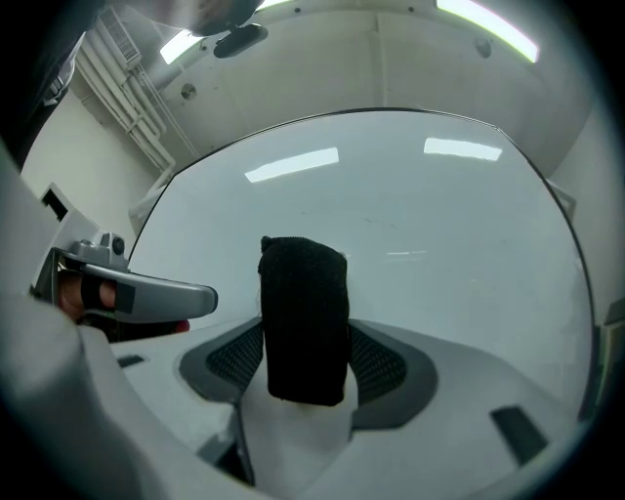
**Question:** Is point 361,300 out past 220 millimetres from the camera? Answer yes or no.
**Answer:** no

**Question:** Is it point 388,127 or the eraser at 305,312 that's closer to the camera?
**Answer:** the eraser at 305,312

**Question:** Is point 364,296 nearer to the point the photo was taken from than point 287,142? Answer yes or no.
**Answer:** yes

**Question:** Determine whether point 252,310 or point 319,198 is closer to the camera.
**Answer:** point 252,310

